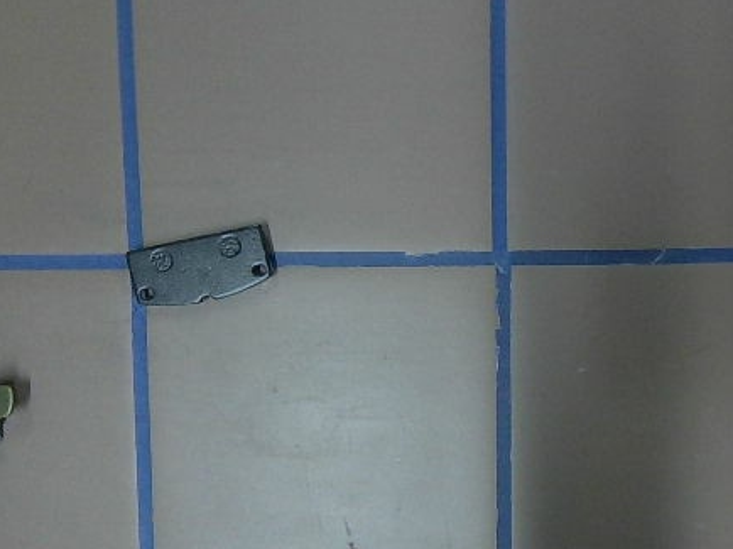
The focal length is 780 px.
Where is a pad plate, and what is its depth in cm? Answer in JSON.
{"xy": [203, 271], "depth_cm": 50.6}
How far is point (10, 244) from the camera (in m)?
0.513
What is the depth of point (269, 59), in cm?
50.4
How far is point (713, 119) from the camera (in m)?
0.508
